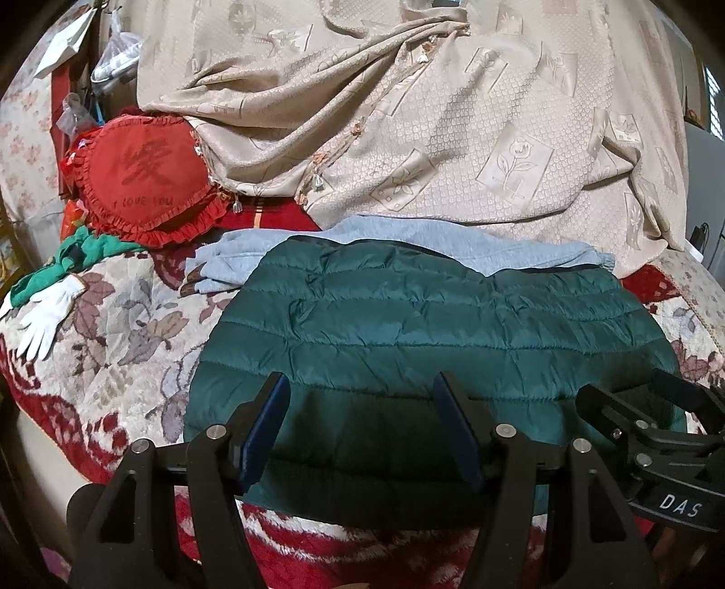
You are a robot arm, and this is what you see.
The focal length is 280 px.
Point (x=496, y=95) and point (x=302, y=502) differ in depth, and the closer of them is point (x=302, y=502).
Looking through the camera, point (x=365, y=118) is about 448 millimetres away.
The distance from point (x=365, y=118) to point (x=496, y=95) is 288 millimetres.
